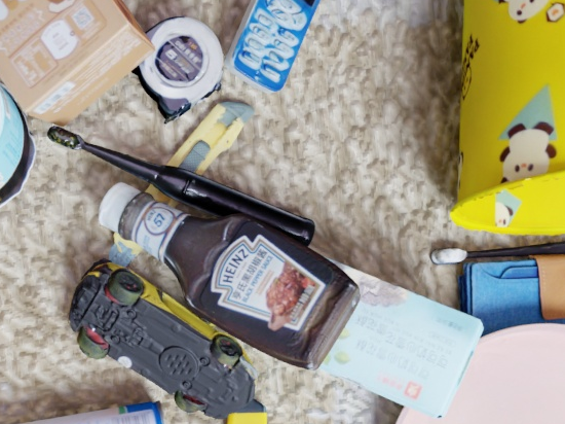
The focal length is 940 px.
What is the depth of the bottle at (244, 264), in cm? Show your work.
Opposite edges: (103, 195), (340, 331)
True size ≈ 19.4 cm
Size in pixels = √((340 − 103)² + (331 − 195)²) = 273 px
Depth = focal length × true size ÷ size in pixels = 940 × 19.4 ÷ 273 = 66.8 cm
